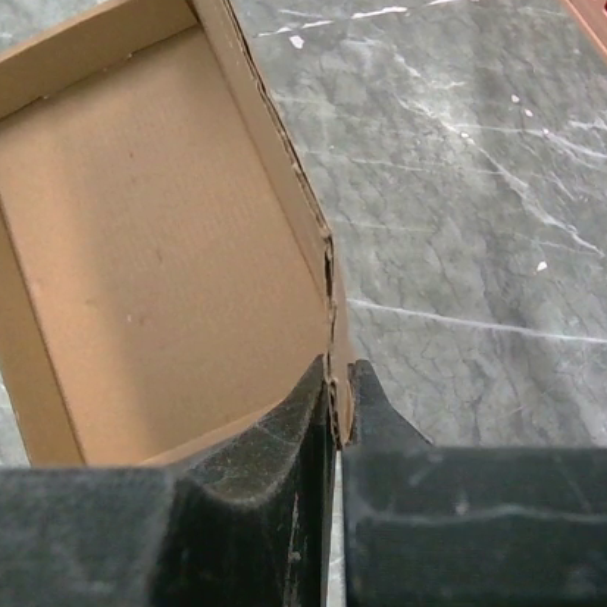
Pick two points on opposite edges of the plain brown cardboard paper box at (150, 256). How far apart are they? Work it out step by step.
True span ≈ 20.2 cm
Endpoints: (76, 20), (210, 443)
Span in the image = √((210 − 76)² + (443 − 20)²) = 444 px
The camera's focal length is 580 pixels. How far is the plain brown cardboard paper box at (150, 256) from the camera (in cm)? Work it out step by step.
Depth = focal length × true span / span in the image = 580 × 20.2 / 444 = 26.4 cm
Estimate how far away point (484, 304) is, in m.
0.28
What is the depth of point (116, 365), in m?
0.27
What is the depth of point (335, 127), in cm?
30.1
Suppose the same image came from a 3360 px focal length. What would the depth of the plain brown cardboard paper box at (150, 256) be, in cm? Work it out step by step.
Depth = focal length × true span / span in the image = 3360 × 20.2 / 444 = 152.9 cm
